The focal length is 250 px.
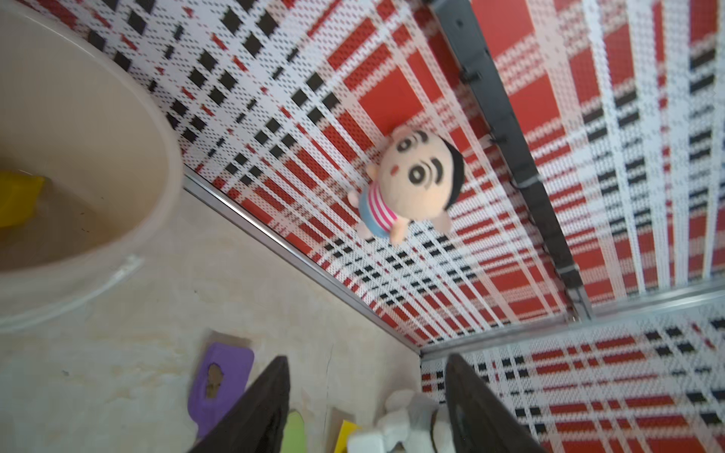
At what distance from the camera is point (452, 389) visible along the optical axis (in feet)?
0.296

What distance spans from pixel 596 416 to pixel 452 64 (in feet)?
2.378

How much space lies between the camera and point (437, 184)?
306 mm

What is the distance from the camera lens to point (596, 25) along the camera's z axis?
279 millimetres

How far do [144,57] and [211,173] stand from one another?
184 millimetres

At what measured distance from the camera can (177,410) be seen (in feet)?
1.025

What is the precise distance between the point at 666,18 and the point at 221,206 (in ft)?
2.126

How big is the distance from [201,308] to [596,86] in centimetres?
60.4

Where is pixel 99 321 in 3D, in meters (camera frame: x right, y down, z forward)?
(-0.305, 0.104, 0.290)

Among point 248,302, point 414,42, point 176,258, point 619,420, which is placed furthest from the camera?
point 619,420

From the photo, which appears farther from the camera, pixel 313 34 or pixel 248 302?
pixel 248 302

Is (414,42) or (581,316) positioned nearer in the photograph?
(414,42)

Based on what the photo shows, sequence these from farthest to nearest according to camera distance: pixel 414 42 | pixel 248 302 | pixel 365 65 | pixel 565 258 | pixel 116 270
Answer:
1. pixel 565 258
2. pixel 248 302
3. pixel 365 65
4. pixel 414 42
5. pixel 116 270

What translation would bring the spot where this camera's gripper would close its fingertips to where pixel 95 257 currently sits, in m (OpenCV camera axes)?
(-0.185, -0.029, 0.078)

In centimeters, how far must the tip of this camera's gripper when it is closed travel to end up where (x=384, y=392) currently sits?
61.0

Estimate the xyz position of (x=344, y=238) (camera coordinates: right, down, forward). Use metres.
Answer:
(-0.049, 0.031, 0.581)

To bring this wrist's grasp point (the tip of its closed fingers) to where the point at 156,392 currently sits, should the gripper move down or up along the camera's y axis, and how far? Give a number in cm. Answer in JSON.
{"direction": "down", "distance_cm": 13.8}

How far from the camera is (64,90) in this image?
0.748 feet

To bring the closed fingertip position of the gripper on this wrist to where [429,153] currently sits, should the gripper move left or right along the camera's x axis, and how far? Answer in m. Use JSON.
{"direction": "right", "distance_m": 0.077}

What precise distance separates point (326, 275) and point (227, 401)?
31.5 centimetres

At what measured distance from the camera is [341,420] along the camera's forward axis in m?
0.486

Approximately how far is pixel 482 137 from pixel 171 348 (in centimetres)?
50.8

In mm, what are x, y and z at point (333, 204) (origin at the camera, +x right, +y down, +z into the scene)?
(-66, -36, 515)

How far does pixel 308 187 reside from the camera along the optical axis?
491 millimetres

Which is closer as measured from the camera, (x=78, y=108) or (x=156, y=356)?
(x=78, y=108)

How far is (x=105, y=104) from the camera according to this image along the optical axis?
0.778 feet

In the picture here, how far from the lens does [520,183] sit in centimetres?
37.4
